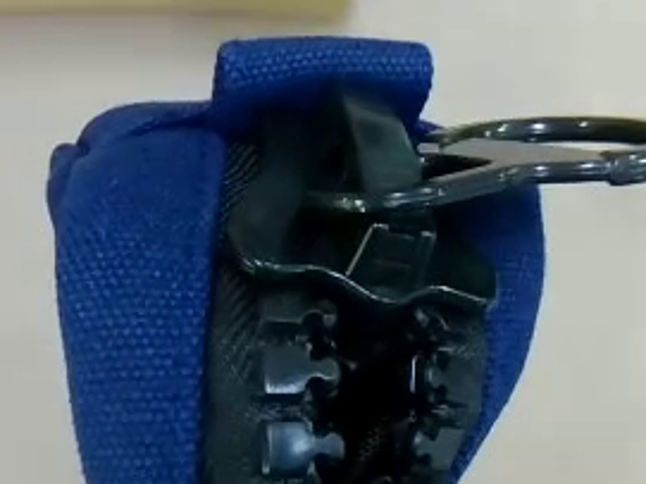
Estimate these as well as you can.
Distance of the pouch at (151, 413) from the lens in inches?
3.6 in.
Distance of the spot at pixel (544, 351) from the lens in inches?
13.7 in.
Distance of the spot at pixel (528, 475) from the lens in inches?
13.6 in.
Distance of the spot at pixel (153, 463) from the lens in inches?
3.6 in.
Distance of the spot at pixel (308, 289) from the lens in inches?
3.9 in.
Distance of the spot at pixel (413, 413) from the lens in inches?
4.1 in.
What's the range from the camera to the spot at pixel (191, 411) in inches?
3.6 in.
